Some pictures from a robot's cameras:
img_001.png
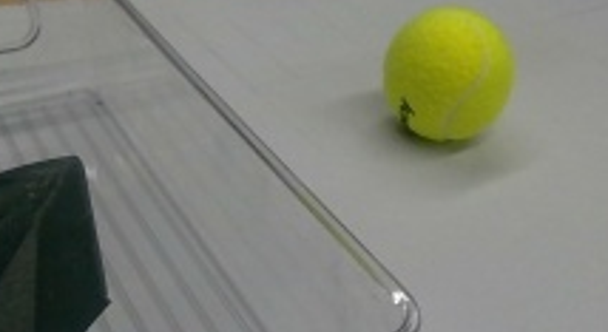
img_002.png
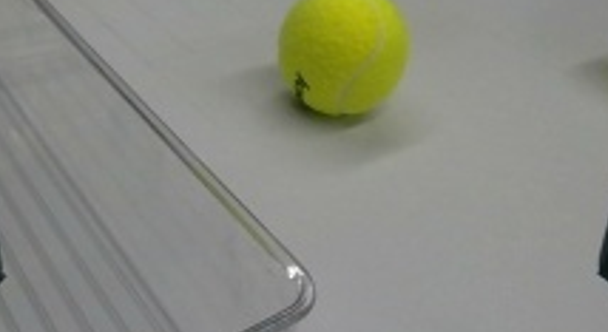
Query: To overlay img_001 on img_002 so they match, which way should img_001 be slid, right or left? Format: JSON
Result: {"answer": "left"}
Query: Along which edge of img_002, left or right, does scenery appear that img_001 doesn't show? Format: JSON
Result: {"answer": "right"}
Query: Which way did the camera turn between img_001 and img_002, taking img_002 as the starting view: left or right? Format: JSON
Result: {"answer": "left"}
